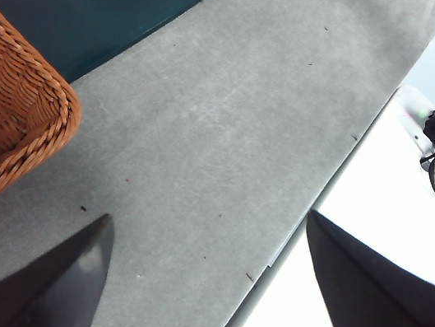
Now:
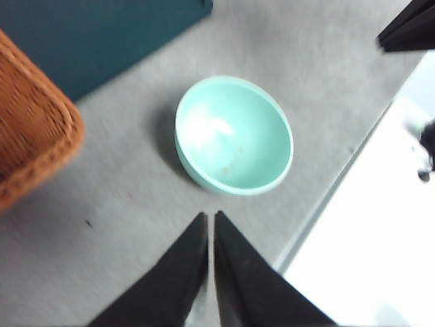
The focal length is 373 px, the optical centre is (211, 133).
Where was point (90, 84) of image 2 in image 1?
[86, 64]
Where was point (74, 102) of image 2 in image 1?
[70, 83]
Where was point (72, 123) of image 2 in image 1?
[68, 106]
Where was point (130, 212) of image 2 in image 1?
[128, 199]
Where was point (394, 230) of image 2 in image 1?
[396, 220]
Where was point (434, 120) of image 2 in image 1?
out of view
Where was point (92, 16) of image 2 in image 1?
out of view
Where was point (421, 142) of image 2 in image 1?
[425, 130]
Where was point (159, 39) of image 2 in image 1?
[159, 18]
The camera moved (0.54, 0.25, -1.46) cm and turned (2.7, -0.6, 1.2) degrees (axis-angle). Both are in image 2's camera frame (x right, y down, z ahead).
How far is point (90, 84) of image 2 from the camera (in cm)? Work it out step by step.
In image 1: (86, 64)
Lens distortion: small
With the camera's turn undone = (86, 64) rotated by (-2.7, 0.6, -1.2) degrees = (90, 85)
Parallax in y = 85 − 84 = 1 px, too small to triangulate
Depth by eye ≈ 38.3 cm
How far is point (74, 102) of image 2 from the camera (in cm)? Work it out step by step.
In image 1: (70, 83)
Lens distortion: small
With the camera's turn undone = (70, 83) rotated by (-2.7, 0.6, -1.2) degrees = (74, 104)
Parallax in y = 104 − 102 = 2 px, too small to triangulate
Depth by eye ≈ 36.9 cm
